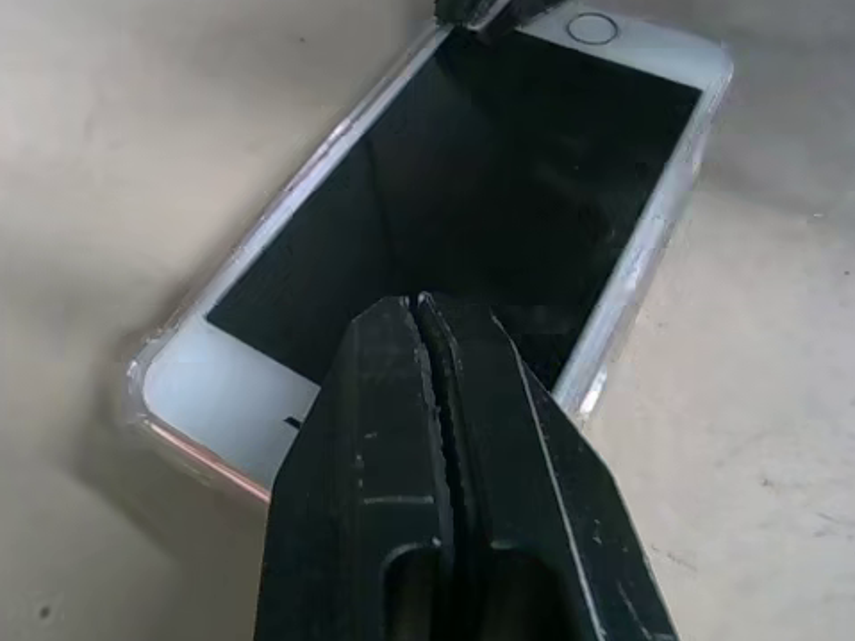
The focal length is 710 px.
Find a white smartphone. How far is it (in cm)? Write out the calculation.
Location: (479, 125)
Endpoints: (321, 144), (600, 389)
Span in pixels = √((600 - 321)² + (389 - 144)²) = 371 px
Physical span ≈ 6.5 cm
Depth = focal length · physical span / span in pixels = 710 · 6.5 / 371 = 12.4 cm
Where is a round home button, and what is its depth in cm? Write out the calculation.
Location: (589, 27)
Endpoints: (566, 28), (618, 28)
Span in pixels = 618 - 566 = 52 px
Physical span ≈ 1.1 cm
Depth = focal length · physical span / span in pixels = 710 · 1.1 / 52 = 15.0 cm
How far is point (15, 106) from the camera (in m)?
0.131
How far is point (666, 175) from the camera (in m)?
0.130
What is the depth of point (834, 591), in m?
0.100
